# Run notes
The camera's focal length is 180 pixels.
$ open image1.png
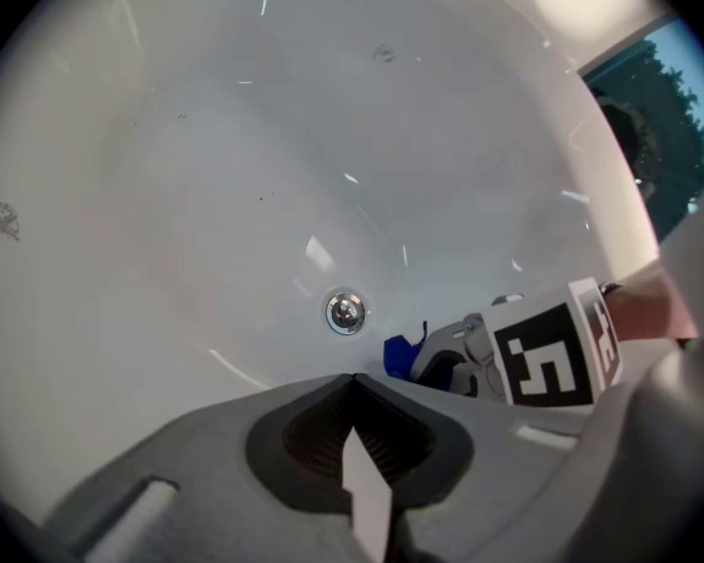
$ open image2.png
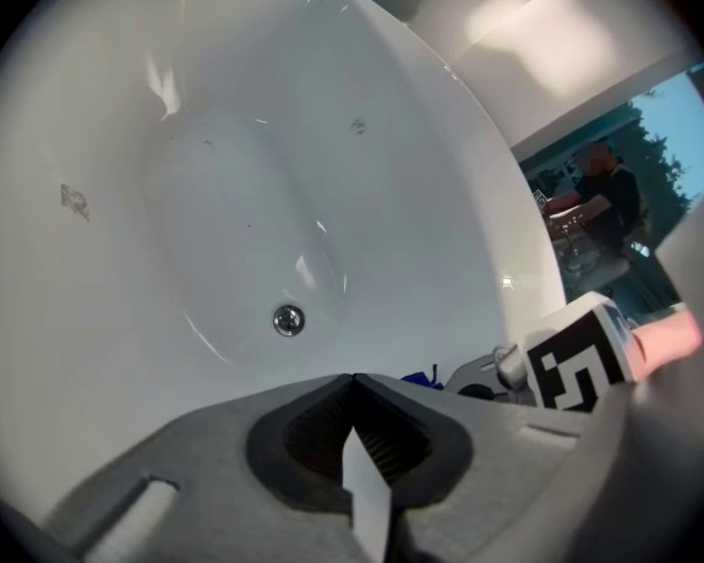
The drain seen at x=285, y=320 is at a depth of 0.373 m.
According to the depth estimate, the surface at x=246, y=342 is 0.345 m from the camera.
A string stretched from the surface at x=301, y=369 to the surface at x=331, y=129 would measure 0.528 m.
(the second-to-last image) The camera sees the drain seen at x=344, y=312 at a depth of 0.354 m.
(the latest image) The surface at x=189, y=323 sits 0.314 m from the camera.
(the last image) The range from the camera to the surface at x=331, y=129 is 0.344 m.
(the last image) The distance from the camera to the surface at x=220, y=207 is 0.342 m.
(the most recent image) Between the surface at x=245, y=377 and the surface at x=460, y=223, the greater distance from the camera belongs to the surface at x=245, y=377.
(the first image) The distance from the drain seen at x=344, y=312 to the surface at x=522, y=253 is 0.345 m.
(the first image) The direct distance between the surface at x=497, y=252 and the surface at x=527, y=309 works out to 0.262 m.
